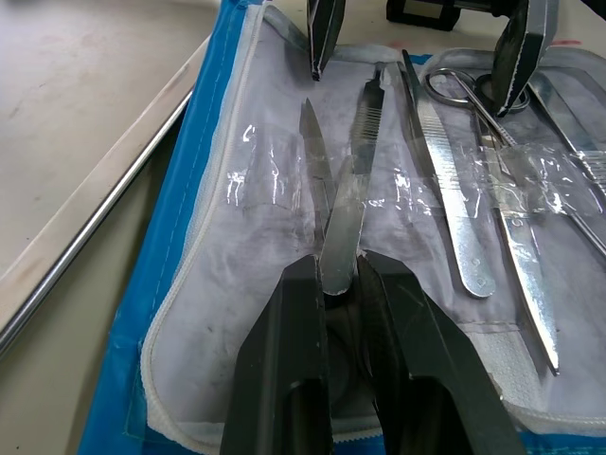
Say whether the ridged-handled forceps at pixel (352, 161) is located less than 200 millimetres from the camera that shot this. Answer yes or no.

Yes

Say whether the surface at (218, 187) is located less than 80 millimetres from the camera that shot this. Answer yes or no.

No

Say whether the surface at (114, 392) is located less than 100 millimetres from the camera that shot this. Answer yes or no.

Yes

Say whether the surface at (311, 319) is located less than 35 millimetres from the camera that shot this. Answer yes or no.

No

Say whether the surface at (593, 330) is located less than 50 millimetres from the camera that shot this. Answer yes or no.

No

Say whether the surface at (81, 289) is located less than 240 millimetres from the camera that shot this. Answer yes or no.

Yes

